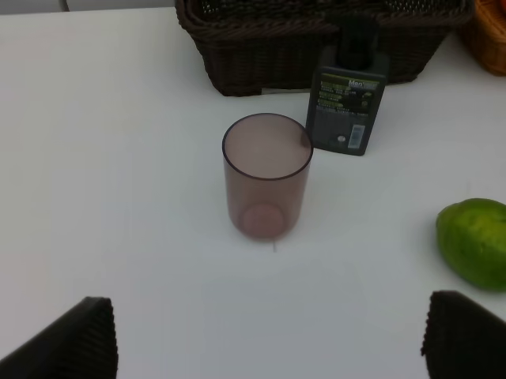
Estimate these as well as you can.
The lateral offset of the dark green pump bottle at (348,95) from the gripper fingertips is 7.9 centimeters right.
